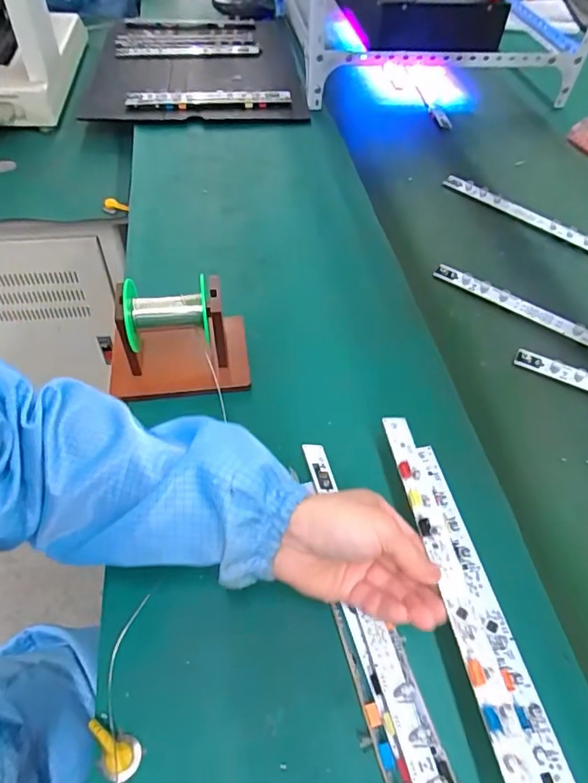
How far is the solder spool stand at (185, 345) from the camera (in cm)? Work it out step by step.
Endpoints: (112, 339), (246, 339)
Physical size: about 13.5 cm
Size in pixels = 246 - 112 = 134 px
Focal length: about 500 px
Depth = focal length * physical size / size in pixels = 500 * 13.5 / 134 = 50.4 cm
